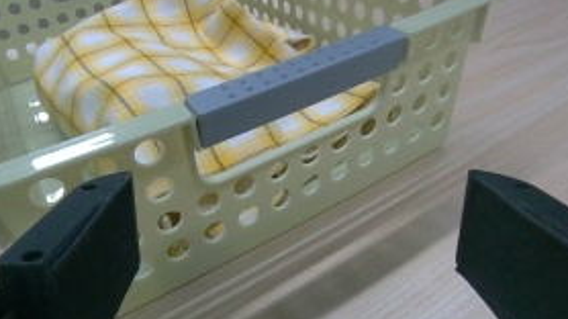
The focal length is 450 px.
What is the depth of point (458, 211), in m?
0.195
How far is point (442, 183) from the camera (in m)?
0.210
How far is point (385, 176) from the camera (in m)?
0.214
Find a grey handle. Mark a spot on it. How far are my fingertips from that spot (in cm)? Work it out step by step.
Where the fingertips would meet: pixel (301, 193), depth ~ 11.4 cm
Grey handle: pixel (295, 80), depth ~ 13.3 cm
Forward = object depth - fingertip depth = 13.3 - 11.4 = 1.9 cm
Right of the fingertips ~ 0.0 cm
Down from the fingertips ~ -3.2 cm
Total distance = sqrt(forward**2 + right**2 + down**2) = sqrt(1.9**2 + 0.0**2 + (-3.2)**2) = 3.7 cm
